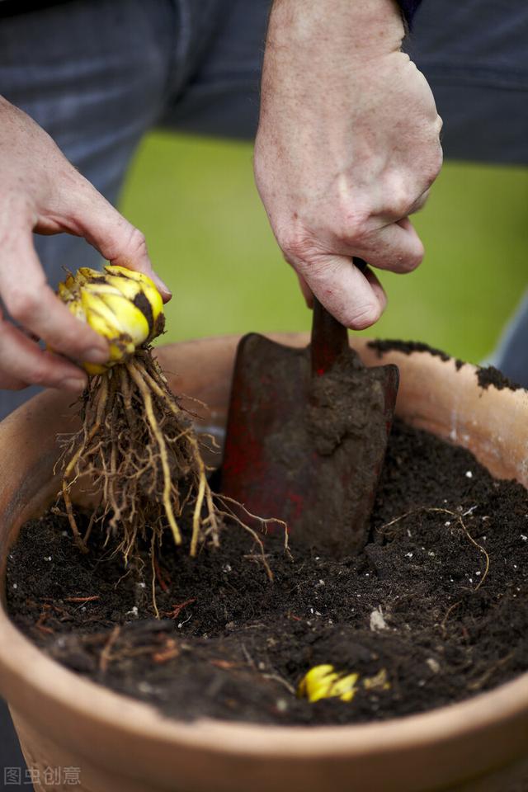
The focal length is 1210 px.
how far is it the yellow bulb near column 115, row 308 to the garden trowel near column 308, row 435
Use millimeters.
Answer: 160mm
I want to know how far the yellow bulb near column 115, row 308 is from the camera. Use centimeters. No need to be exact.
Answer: 54cm
